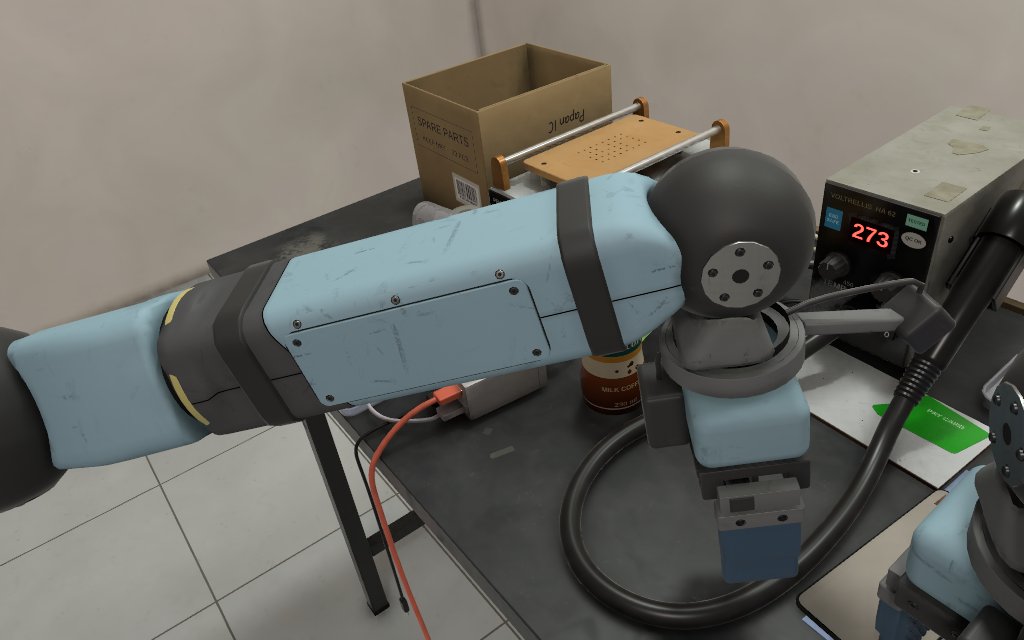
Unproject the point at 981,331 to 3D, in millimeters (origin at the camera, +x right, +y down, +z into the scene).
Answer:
(429, 11, 692)

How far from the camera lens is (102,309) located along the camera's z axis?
2.340 m

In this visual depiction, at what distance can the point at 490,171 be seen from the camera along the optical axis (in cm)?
87.9

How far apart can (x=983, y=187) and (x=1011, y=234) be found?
0.046 m

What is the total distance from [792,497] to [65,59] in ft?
7.397

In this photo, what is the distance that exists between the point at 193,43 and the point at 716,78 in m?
1.474

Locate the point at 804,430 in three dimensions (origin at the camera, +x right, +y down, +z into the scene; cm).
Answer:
(13.5, 5.1, 34.9)

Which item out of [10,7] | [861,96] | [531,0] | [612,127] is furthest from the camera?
[531,0]

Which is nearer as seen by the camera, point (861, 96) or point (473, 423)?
point (473, 423)

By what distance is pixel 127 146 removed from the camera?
2.192 m

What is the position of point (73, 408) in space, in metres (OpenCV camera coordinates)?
(-0.216, 0.044, 0.373)

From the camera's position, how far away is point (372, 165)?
2.692 m

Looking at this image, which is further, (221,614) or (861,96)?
(861,96)

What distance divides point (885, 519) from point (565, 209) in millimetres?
368

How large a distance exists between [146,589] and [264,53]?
5.181ft

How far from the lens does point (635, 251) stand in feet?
1.030

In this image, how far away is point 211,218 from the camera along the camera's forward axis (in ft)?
7.958

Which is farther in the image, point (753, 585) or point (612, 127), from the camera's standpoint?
point (612, 127)

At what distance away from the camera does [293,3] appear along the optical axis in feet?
7.554

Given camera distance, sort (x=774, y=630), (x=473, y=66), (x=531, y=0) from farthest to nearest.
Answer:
(x=531, y=0) > (x=473, y=66) > (x=774, y=630)

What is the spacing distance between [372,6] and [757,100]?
1300mm

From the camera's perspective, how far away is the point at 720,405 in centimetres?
35.4

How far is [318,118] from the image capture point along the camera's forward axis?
2.501m
